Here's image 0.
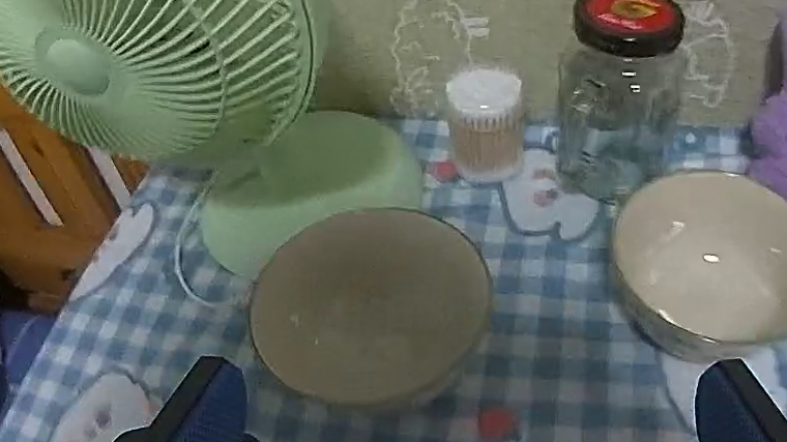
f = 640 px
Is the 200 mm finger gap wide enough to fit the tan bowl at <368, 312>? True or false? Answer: true
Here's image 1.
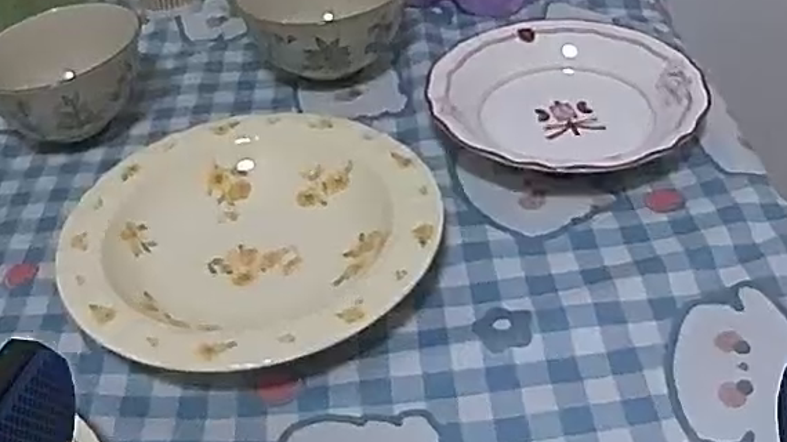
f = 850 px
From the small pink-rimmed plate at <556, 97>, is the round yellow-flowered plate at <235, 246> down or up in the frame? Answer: down
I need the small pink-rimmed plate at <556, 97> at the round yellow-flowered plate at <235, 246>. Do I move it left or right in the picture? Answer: left
